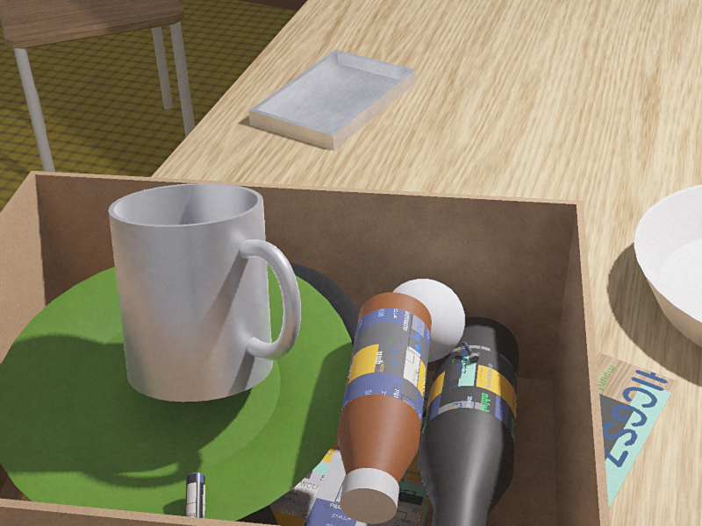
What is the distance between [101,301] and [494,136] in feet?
1.829

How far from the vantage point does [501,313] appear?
75.2 cm

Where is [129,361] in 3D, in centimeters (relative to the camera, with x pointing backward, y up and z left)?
(-59.3, -5.9, 13.2)

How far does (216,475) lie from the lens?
581 millimetres

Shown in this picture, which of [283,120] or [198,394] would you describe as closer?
[198,394]

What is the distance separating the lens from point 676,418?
756 mm

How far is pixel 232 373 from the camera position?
58.1 cm

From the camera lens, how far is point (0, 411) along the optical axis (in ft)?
2.000

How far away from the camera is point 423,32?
51.86 inches

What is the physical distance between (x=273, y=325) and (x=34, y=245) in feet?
0.674

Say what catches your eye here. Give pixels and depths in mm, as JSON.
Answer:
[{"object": "mug", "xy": [198, 290], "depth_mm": 556}, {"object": "tray", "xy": [333, 99], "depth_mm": 1169}]

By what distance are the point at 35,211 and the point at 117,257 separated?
197 millimetres

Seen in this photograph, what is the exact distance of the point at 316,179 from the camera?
1.037 m

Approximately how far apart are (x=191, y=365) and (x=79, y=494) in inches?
3.83

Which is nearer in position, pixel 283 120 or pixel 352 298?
pixel 352 298

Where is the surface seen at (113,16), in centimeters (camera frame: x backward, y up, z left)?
(-246.3, 61.0, 58.6)

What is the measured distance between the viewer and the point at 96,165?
278.6 cm

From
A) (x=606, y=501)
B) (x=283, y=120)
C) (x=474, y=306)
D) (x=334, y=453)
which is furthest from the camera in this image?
(x=283, y=120)
